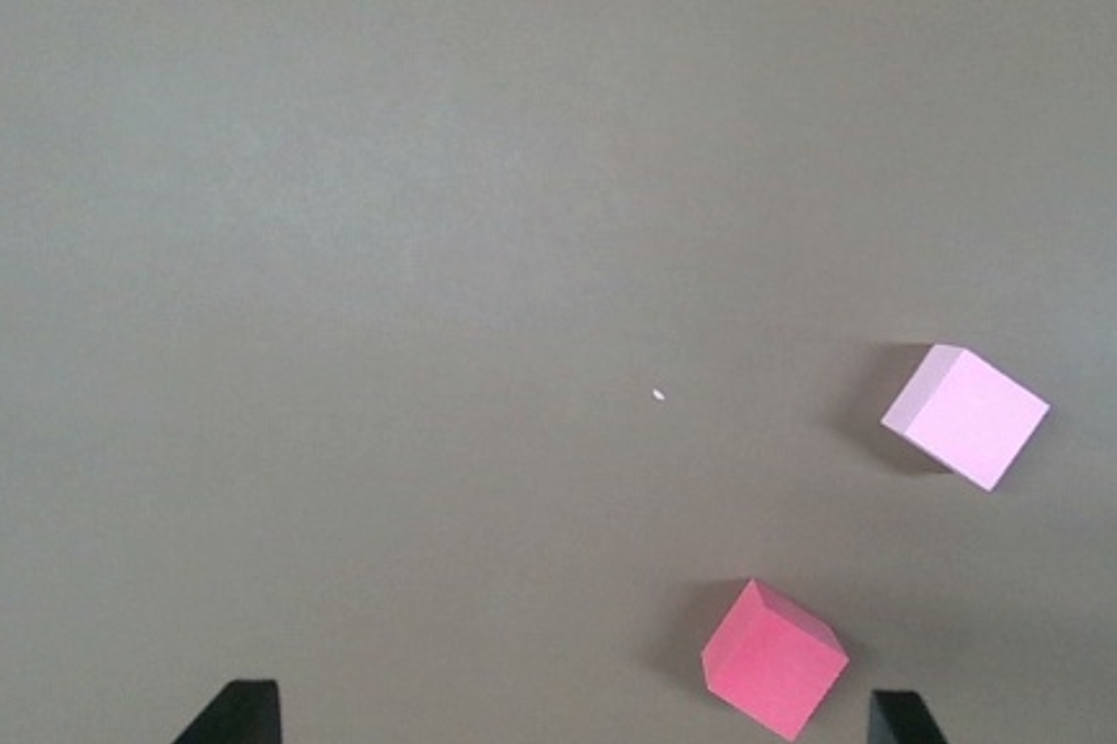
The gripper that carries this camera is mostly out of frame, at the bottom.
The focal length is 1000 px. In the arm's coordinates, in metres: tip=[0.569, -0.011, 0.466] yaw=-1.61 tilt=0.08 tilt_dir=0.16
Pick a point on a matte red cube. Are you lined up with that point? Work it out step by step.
Matte red cube: at (773, 660)
Going straight down, the gripper lands at: (636, 458)
Gap right in the image ≈ 0.078 m
Gap up in the image ≈ -0.113 m
Image right, in the arm's axes = (cos(yaw), sin(yaw)) = (cos(-1.61), sin(-1.61)) = (-0.039, -0.999)
Image up, in the arm's axes = (-sin(yaw), cos(yaw)) = (0.999, -0.039)
Move = gap right × image right + gap up × image up = 0.078 × (-0.039, -0.999) + (-0.113) × (0.999, -0.039) = (-0.116, -0.074) m
New position = tip + move = (0.569, -0.011) + (-0.116, -0.074) = (0.453, -0.085) m
Distance to move = √((-0.116)² + (-0.074)²) = 0.138 m
Lined up (within 0.02 m)? 0.138 ≥ 0.02, so no
